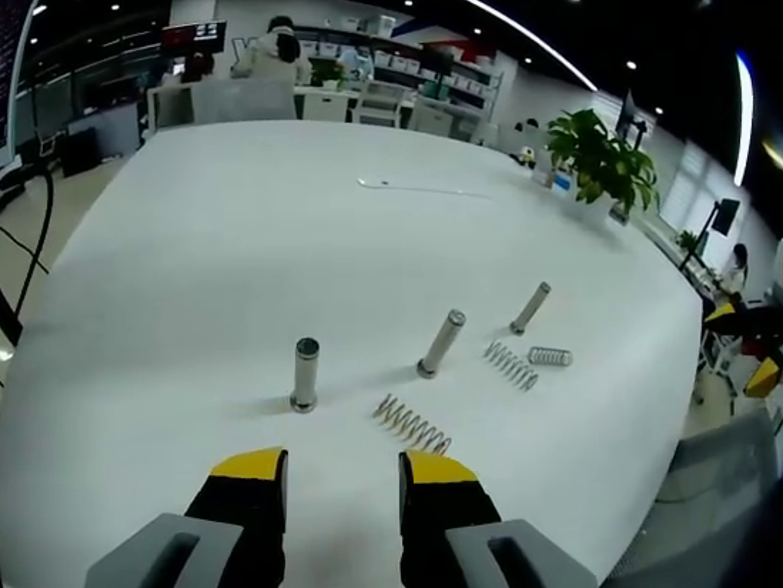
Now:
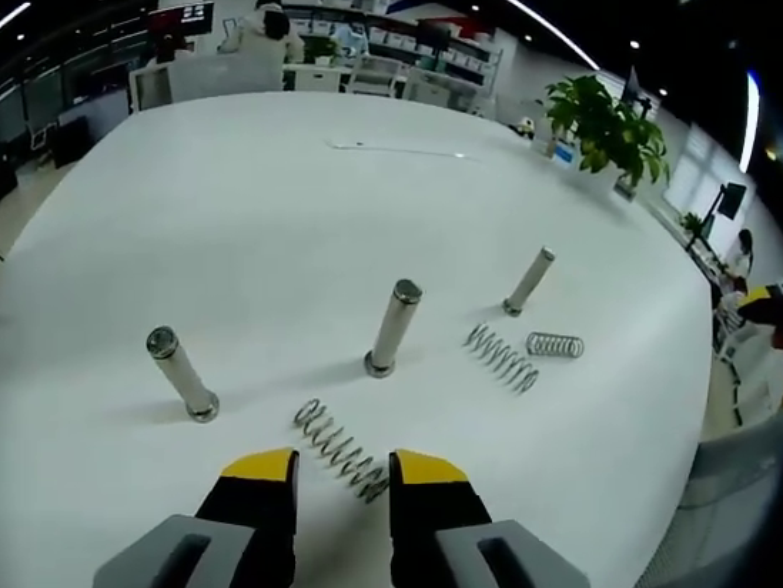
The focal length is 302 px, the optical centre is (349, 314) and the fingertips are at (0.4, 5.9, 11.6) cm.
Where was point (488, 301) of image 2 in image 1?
[499, 323]
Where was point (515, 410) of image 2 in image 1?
[520, 409]
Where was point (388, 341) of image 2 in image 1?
[438, 352]
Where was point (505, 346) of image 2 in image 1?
[513, 356]
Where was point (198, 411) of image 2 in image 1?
[302, 404]
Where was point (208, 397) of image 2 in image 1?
[310, 392]
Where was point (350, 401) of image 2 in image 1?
[410, 398]
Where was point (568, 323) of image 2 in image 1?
[561, 340]
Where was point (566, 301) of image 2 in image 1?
[560, 323]
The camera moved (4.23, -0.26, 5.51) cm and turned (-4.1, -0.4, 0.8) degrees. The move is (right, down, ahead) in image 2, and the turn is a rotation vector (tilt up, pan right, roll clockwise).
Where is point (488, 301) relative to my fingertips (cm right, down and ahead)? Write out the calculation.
Same point in image 1: (499, 323)
Lens distortion: too large to triangulate
Depth: about 20.9 cm
Right of the camera: about 10.4 cm
Down from the camera: about -0.9 cm
Offset = (right, down, depth) - fingertips = (10.4, -0.9, 20.9) - (0.4, 5.9, 11.6) = (10.0, -6.8, 9.3) cm
Would the fingertips close on that exact spot? no
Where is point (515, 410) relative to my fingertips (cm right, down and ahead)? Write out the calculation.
Same point in image 1: (520, 409)
Lens distortion: too large to triangulate
Depth: about 15.2 cm
Right of the camera: about 9.8 cm
Down from the camera: about 5.6 cm
Offset = (right, down, depth) - fingertips = (9.8, 5.6, 15.2) - (0.4, 5.9, 11.6) = (9.4, -0.3, 3.6) cm
Would the fingertips close on that exact spot? no
